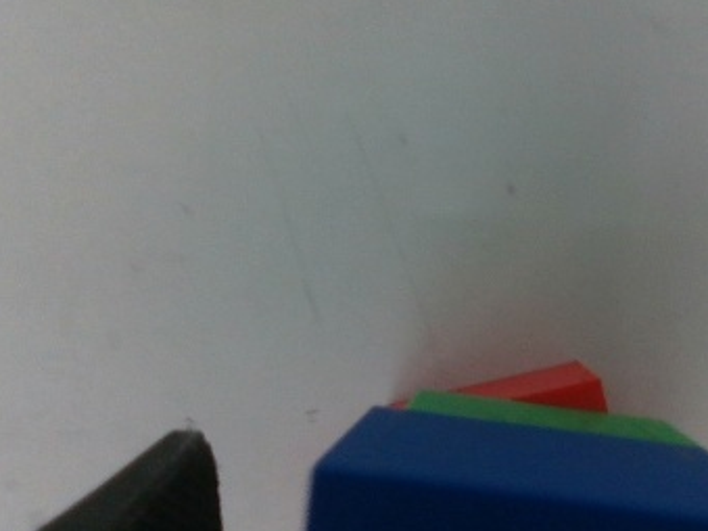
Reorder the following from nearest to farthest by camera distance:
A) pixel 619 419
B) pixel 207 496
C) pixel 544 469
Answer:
pixel 207 496, pixel 544 469, pixel 619 419

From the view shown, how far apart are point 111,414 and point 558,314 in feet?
0.401

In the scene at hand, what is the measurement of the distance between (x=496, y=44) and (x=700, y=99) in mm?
58

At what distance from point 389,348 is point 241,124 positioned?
7.2 cm

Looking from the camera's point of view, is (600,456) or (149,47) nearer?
(600,456)

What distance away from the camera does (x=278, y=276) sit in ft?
0.839

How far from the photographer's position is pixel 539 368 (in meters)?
0.251

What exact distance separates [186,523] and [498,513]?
0.040 meters

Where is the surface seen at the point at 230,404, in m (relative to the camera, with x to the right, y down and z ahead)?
(-0.032, 0.037, 0.257)

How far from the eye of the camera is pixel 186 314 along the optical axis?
258 millimetres

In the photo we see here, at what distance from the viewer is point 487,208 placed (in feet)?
0.836

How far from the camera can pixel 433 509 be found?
0.412 feet

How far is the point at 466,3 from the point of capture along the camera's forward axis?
25.8cm

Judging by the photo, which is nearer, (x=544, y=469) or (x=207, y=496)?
(x=207, y=496)

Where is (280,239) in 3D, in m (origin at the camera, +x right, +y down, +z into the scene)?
(-0.019, -0.007, 0.256)

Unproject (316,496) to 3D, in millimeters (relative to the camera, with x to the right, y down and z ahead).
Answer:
(-5, 32, 131)

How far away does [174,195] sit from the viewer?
0.259 metres

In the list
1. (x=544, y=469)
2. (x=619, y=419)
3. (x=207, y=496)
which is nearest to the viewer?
(x=207, y=496)

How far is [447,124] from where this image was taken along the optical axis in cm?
25.6

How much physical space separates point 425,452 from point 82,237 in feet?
0.448

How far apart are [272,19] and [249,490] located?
0.413ft

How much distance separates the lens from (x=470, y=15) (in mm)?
258

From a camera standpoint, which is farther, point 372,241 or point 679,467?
point 372,241
